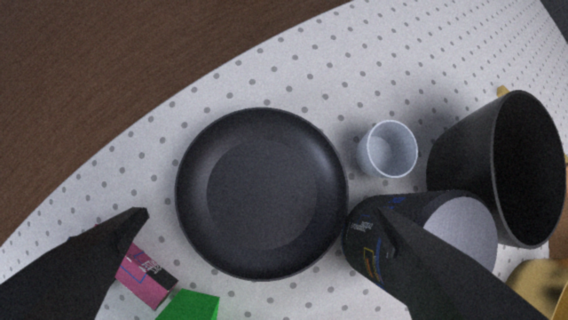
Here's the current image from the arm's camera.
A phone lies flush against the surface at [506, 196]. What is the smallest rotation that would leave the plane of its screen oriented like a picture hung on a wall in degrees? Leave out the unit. 8
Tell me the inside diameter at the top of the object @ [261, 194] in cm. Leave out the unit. 12.9
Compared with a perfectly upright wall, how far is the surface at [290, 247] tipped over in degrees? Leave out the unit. 61
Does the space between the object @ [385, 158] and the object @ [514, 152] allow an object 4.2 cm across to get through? No.
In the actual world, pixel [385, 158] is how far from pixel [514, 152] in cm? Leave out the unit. 15.7
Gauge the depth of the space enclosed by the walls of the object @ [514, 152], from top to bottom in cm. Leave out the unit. 9.3
